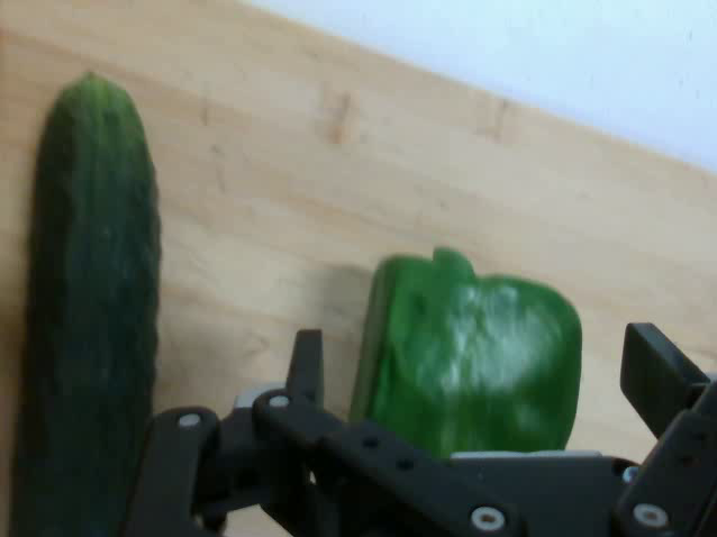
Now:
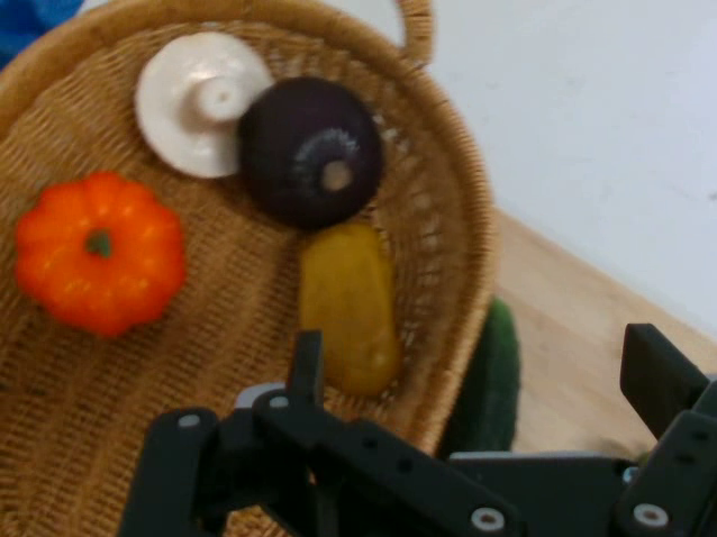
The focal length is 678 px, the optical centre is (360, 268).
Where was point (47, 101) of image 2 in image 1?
out of view
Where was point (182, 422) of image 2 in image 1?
on the gripper
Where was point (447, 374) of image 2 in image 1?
out of view
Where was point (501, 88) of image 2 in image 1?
out of view
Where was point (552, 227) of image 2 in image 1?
out of view
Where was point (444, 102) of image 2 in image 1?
out of view
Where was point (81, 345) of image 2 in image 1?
out of view
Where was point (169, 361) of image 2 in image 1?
out of view
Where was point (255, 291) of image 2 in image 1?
out of view
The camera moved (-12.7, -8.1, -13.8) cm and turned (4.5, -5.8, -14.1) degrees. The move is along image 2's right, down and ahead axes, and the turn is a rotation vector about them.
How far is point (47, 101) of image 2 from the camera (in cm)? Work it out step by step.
In image 1: out of view, so can't triangulate
Estimated depth ≈ 36.3 cm
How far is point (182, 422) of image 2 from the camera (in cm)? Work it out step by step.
In image 1: it moves with the camera, so can't triangulate
Estimated depth ≈ 12.9 cm
